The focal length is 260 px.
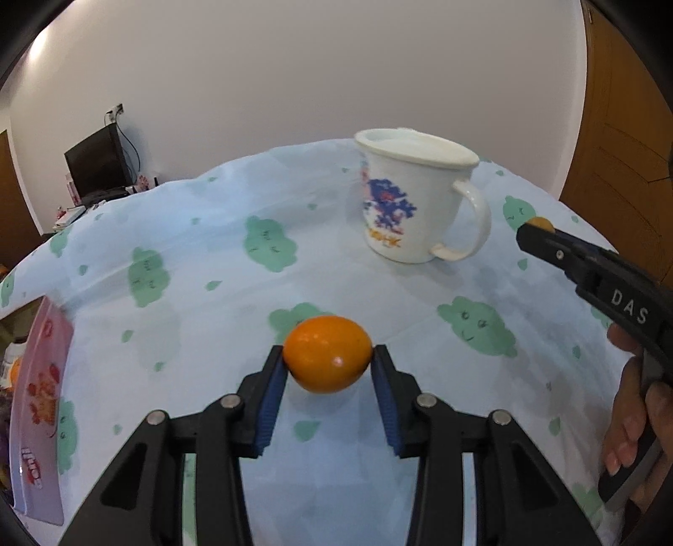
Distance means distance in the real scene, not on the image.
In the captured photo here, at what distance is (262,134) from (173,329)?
116.2 cm

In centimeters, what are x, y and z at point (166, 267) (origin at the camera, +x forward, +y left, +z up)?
(20.6, 15.3, 1.8)

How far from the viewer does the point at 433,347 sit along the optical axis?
153 millimetres

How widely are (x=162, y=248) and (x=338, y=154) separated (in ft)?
0.70

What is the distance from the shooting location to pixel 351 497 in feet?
0.30

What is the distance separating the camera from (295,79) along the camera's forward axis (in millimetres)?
831

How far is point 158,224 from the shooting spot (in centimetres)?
20.4

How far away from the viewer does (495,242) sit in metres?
0.22

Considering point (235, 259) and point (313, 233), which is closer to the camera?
point (235, 259)

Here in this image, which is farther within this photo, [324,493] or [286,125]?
[286,125]

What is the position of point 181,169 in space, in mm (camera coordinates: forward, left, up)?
(1175, 839, 668)

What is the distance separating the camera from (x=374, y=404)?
129mm

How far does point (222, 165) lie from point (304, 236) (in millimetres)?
124

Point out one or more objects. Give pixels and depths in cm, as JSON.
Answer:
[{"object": "orange fruit", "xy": [327, 354], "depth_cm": 9.9}, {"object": "mug", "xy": [414, 201], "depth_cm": 16.6}, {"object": "brown fruit", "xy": [540, 222], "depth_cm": 12.1}]

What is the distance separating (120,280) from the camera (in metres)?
0.19

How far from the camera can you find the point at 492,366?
140 mm

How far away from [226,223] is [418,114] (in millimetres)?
1063
